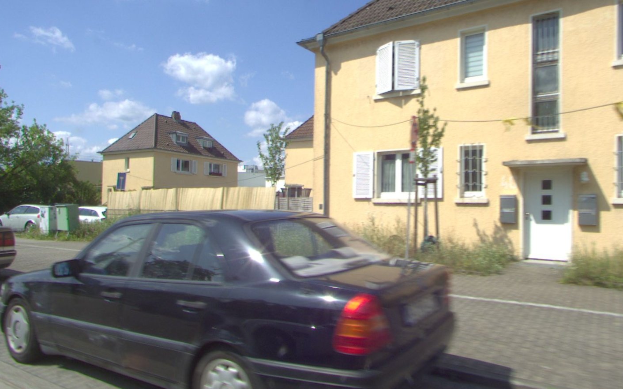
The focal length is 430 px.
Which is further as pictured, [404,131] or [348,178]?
[348,178]

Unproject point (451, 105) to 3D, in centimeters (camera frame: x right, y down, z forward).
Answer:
(369, -225, 1114)

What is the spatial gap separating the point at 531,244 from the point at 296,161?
24.2 metres

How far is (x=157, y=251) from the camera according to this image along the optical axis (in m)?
3.38

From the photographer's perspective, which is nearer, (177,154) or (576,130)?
(576,130)

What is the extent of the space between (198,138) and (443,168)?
133 feet

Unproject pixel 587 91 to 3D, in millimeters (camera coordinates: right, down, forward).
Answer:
(6191, -2229, 9260)

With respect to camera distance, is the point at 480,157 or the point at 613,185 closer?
the point at 613,185

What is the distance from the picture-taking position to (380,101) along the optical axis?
12.5 metres

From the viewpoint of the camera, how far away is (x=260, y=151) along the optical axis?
831 inches

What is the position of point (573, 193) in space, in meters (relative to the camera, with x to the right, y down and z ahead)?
(5.95, -0.02, 9.38)

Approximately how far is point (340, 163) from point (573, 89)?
651 cm

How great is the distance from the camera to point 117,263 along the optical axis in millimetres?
3937

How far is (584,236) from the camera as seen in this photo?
30.2ft

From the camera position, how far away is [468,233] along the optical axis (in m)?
10.8

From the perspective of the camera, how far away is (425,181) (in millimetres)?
9455

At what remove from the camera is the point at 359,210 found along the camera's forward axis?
12798mm

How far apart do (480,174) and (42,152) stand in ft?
101

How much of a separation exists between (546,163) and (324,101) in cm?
695

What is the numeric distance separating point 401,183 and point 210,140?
39.5 metres

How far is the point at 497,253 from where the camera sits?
9.21m

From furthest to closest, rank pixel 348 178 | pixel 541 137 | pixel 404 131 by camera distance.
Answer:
pixel 348 178
pixel 404 131
pixel 541 137

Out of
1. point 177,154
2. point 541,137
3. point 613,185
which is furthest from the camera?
point 177,154
